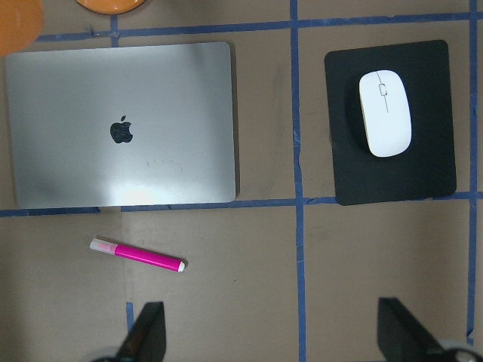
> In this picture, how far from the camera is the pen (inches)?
It's roughly 19.3 inches from the lens.
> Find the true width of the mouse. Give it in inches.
I'd say 2.4 inches.
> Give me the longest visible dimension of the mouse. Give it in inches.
I'd put the mouse at 4.4 inches.
